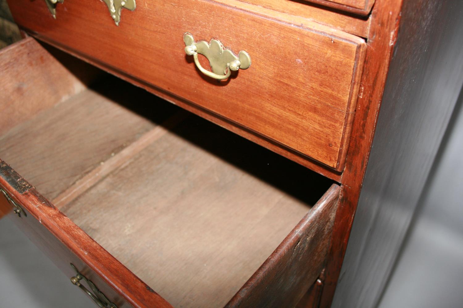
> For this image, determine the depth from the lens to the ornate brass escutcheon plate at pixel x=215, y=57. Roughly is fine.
about 86 centimetres
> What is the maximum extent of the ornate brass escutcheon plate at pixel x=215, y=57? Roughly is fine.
about 9 centimetres
